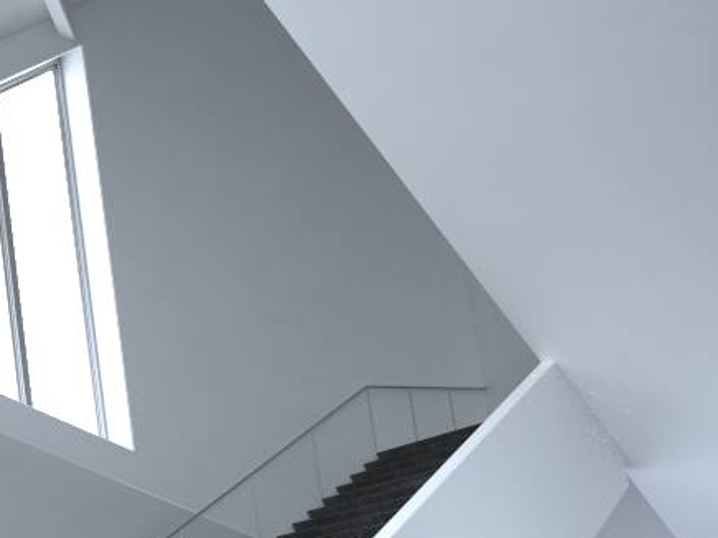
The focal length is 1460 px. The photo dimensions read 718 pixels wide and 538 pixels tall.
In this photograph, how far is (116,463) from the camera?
1929cm

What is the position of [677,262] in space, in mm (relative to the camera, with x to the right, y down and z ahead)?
(2971, -52, 13849)

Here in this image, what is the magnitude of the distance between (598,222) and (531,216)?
2.71ft

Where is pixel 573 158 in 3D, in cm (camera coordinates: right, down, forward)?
(192, -98, 1333)

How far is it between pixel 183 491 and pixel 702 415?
746 centimetres

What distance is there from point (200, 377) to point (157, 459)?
156 centimetres

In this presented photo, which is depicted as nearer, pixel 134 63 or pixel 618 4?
pixel 618 4

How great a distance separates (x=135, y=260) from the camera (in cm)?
2054

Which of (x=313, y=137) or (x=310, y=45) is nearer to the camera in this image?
(x=310, y=45)

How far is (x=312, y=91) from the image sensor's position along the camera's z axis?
24.7m

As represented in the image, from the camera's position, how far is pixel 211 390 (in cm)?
2102

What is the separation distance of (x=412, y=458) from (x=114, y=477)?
468 centimetres

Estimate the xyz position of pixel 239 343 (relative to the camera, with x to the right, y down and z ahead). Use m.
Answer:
(-1.79, 1.11, 21.74)

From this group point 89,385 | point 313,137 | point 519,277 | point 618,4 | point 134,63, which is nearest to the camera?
point 618,4

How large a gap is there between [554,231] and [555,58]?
9.05ft

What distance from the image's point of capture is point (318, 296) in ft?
76.9

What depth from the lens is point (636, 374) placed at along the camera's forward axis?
16267 mm

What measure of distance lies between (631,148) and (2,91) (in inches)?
415

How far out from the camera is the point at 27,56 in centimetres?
1999

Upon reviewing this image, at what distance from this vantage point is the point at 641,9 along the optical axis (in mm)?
11143

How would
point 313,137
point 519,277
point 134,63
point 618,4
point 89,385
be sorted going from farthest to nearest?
point 313,137 → point 134,63 → point 89,385 → point 519,277 → point 618,4

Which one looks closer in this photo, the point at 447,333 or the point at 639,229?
the point at 639,229

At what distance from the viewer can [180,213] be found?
846 inches
